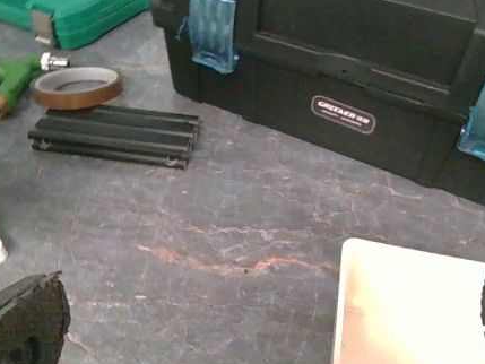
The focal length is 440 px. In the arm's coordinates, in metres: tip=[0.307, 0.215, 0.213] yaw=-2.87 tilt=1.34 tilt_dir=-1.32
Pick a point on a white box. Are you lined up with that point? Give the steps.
White box: at (408, 323)
Where the gripper would land if lowered straight down: below the image
Gap right in the image ≈ 0.113 m
Gap up in the image ≈ 0.098 m
Image right, in the arm's axes = (cos(yaw), sin(yaw)) = (cos(-2.87), sin(-2.87)) = (-0.963, -0.268)
Image up, in the arm's axes = (-sin(yaw), cos(yaw)) = (0.268, -0.963)
Move = gap right × image right + gap up × image up = 0.113 × (-0.963, -0.268) + 0.098 × (0.268, -0.963) = (-0.083, -0.125) m
Target = tip + move = (0.307, 0.215) + (-0.083, -0.125) = (0.224, 0.090) m
Length of the move = √((-0.083)² + (-0.125)²) = 0.150 m
Lined up (within 0.02 m)? 0.150 ≥ 0.02, so no
